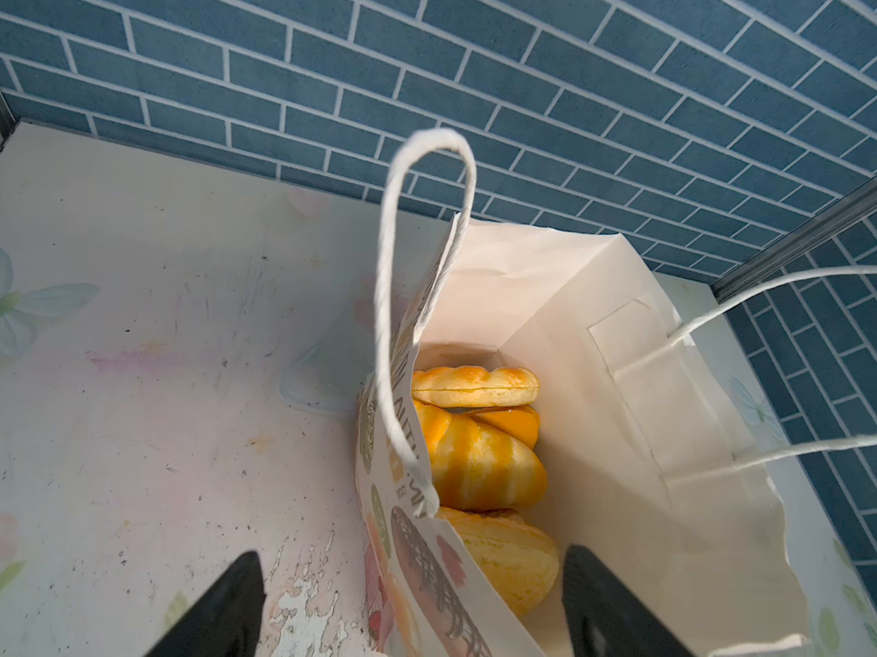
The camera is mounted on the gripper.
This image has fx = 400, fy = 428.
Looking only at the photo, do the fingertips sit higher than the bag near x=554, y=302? Nope.
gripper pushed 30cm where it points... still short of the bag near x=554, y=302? Nope.
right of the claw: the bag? Yep.
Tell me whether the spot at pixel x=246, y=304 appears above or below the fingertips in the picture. Above.
